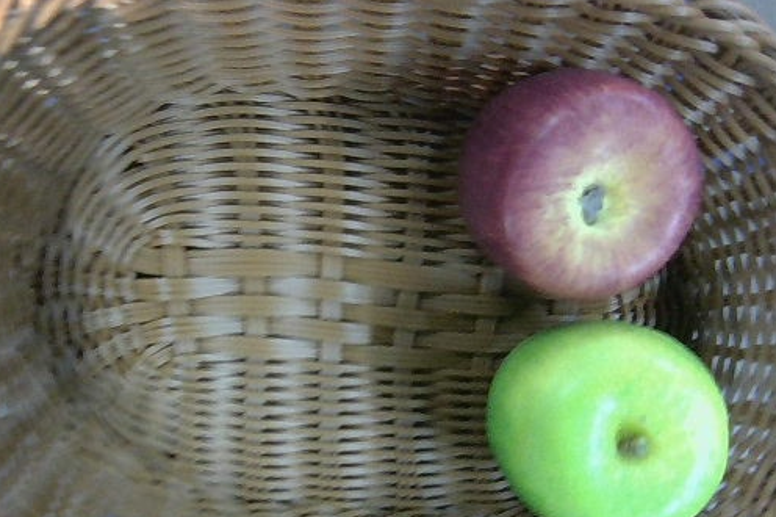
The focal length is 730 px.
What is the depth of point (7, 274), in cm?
27.2
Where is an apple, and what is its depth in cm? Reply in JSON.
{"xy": [581, 174], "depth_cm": 22.5}
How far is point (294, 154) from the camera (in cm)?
28.8
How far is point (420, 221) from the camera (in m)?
0.296
